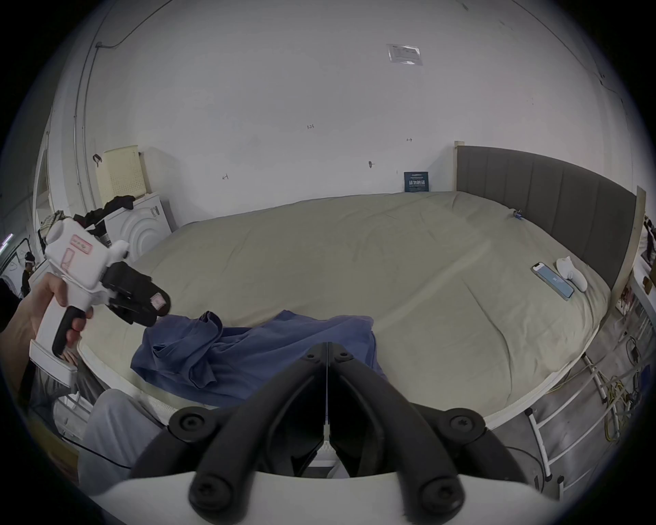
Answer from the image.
[request] What's the length of the vector from point (195,232) to point (243,147), in m? Number only.
[reply] 0.623
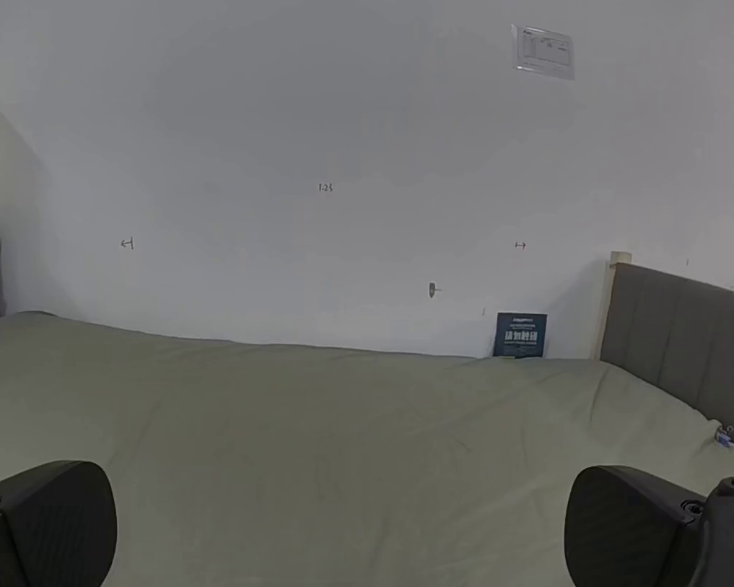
[request] What's the length of the vector from point (271,245) to point (351,85), in m? Number only.
[reply] 0.534
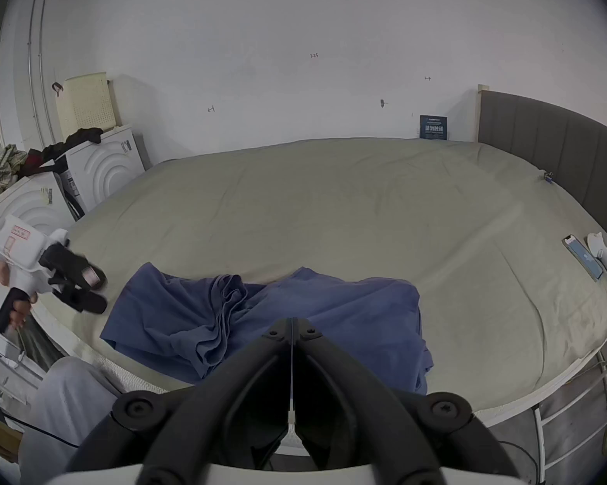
[request] What's the length of the vector from point (303,112) to point (112,304), in m? Number only.
[reply] 1.172
